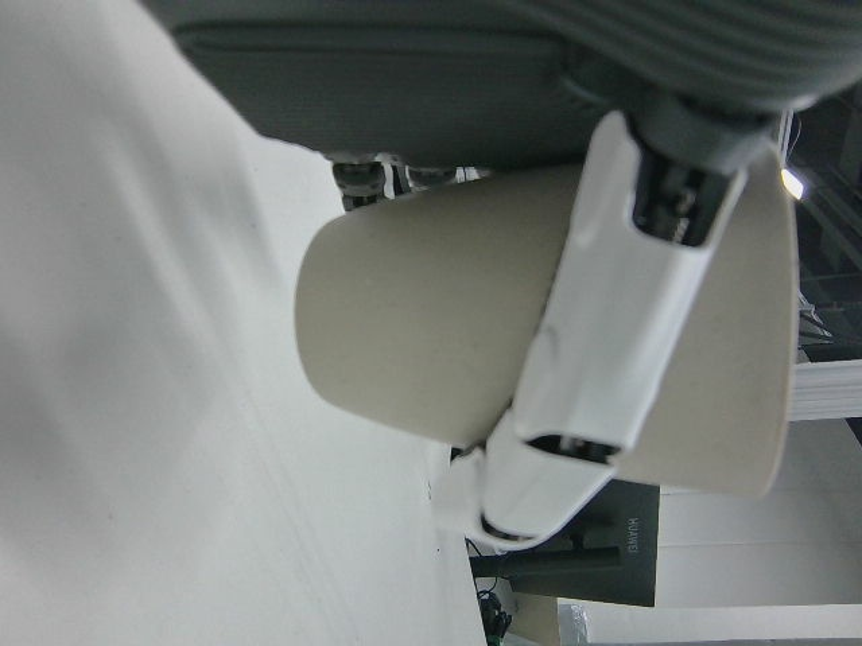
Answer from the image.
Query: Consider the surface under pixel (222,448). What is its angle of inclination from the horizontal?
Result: Approximately 0 degrees.
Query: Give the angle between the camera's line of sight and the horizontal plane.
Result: Approximately 10 degrees.
